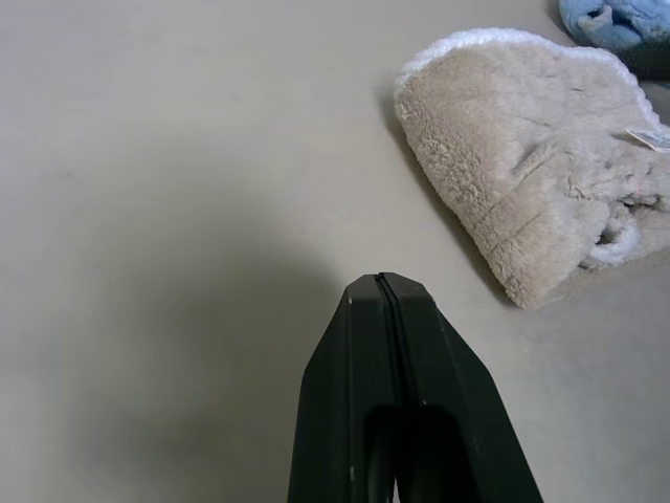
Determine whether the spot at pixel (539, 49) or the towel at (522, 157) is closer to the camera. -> towel at (522, 157)
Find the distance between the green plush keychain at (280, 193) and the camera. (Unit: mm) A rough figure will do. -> Not in this picture.
